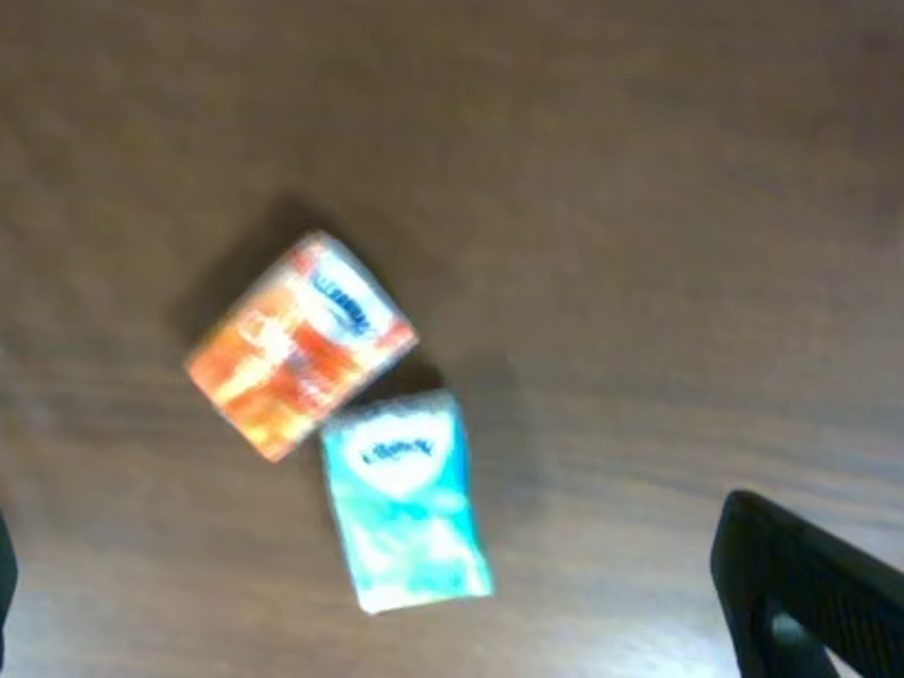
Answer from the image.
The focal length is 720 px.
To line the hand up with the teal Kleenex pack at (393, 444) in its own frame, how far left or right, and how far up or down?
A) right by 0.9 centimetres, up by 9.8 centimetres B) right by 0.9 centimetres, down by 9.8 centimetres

B

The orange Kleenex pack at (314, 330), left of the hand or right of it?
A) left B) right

A

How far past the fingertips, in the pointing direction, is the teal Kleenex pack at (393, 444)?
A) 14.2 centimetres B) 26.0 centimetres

A

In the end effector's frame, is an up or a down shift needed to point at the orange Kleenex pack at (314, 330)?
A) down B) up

A

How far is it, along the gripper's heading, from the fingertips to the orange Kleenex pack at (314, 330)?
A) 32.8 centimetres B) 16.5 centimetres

B

